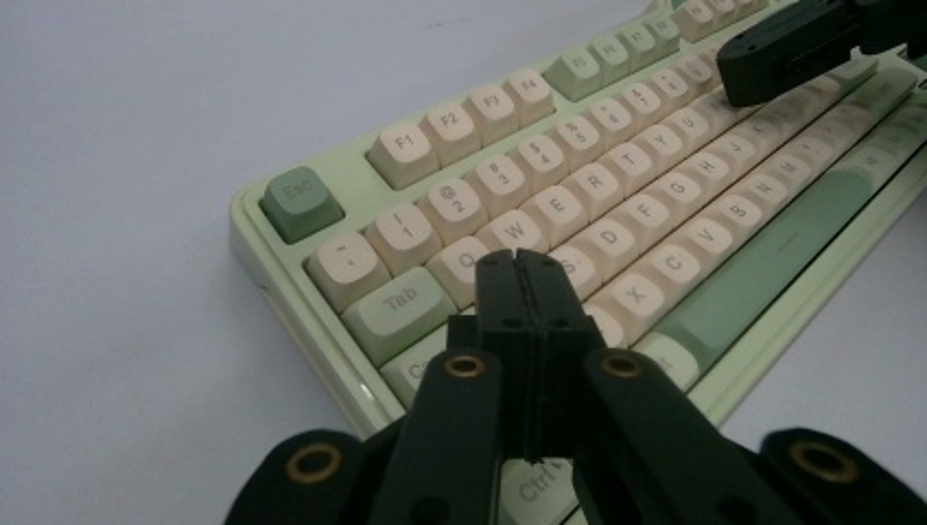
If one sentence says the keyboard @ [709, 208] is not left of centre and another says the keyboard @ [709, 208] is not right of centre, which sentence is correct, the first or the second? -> The first
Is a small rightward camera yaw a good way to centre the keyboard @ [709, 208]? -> Yes
